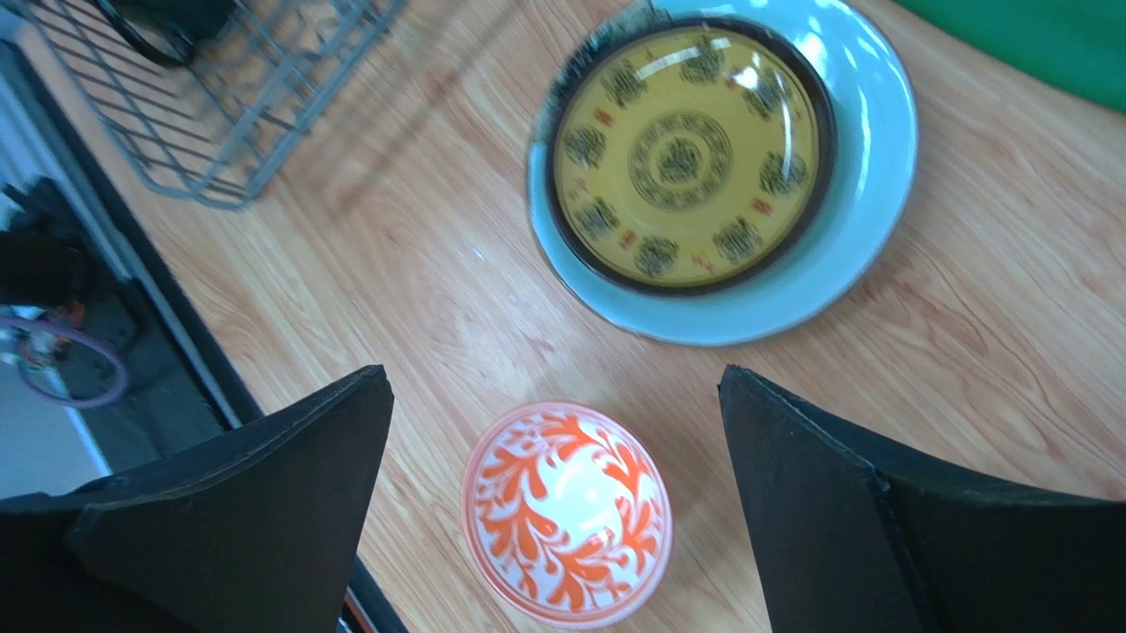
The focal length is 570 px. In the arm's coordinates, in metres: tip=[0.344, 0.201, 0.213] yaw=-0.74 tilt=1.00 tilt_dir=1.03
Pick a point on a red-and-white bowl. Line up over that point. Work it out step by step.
Red-and-white bowl: pixel (566, 512)
Going straight down, the gripper lands at: (656, 371)
Offset right in the picture: about -0.053 m
Offset up in the picture: about -0.083 m
Picture right, in the arm's axes = (cos(yaw), sin(yaw)) = (cos(-0.74), sin(-0.74)) = (0.738, -0.674)
Picture up, in the arm's axes = (-sin(yaw), cos(yaw)) = (0.674, 0.738)
Move = offset right * picture right + offset up * picture up = -0.053 * (0.738, -0.674) + (-0.083) * (0.674, 0.738) = (-0.095, -0.026) m
Target = tip + move = (0.344, 0.201) + (-0.095, -0.026) = (0.249, 0.175) m
Distance to move = sqrt((-0.095)^2 + (-0.026)^2) = 0.098 m
Already lined up (within 0.02 m)? 0.098 >= 0.02, so no
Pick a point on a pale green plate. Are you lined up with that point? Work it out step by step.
Pale green plate: pixel (866, 198)
Going straight down, the gripper lands at: (656, 371)
Offset right in the picture: about 0.107 m
Offset up in the picture: about 0.083 m
Picture right, in the arm's axes = (cos(yaw), sin(yaw)) = (cos(-0.74), sin(-0.74)) = (0.738, -0.674)
Picture up, in the arm's axes = (-sin(yaw), cos(yaw)) = (0.674, 0.738)
Move = offset right * picture right + offset up * picture up = 0.107 * (0.738, -0.674) + 0.083 * (0.674, 0.738) = (0.135, -0.011) m
Target = tip + move = (0.344, 0.201) + (0.135, -0.011) = (0.479, 0.190) m
Distance to move = sqrt(0.135^2 + (-0.011)^2) = 0.135 m
Lined up (within 0.02 m)? 0.135 >= 0.02, so no
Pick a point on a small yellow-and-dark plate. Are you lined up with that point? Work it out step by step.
Small yellow-and-dark plate: pixel (687, 152)
Going straight down, the gripper lands at: (656, 371)
Offset right in the picture: about 0.024 m
Offset up in the picture: about 0.119 m
Picture right, in the arm's axes = (cos(yaw), sin(yaw)) = (cos(-0.74), sin(-0.74)) = (0.738, -0.674)
Picture up, in the arm's axes = (-sin(yaw), cos(yaw)) = (0.674, 0.738)
Move = offset right * picture right + offset up * picture up = 0.024 * (0.738, -0.674) + 0.119 * (0.674, 0.738) = (0.098, 0.072) m
Target = tip + move = (0.344, 0.201) + (0.098, 0.072) = (0.442, 0.273) m
Distance to move = sqrt(0.098^2 + 0.072^2) = 0.122 m
Lined up (within 0.02 m)? 0.122 >= 0.02, so no
